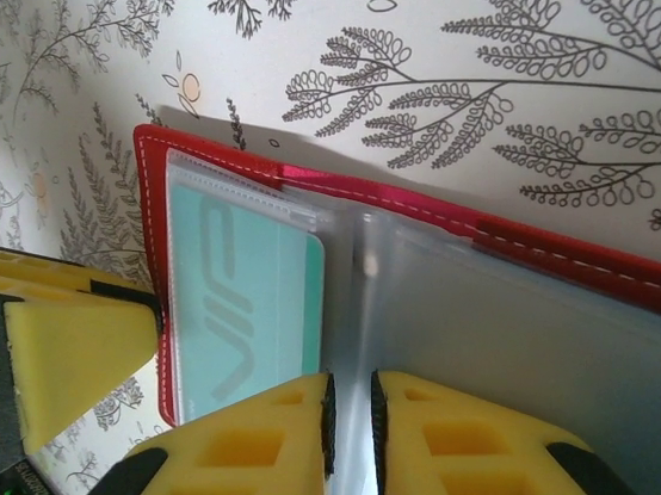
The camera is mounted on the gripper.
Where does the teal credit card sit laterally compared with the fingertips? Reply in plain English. Around 2.5 cm left.
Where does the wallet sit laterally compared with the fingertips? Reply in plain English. Around 3.5 cm right.
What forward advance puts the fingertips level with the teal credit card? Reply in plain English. Looks like 2.5 cm.
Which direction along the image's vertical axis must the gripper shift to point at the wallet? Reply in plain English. Move the hand up.
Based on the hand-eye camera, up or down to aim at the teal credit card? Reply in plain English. Up, as the camera sees it.
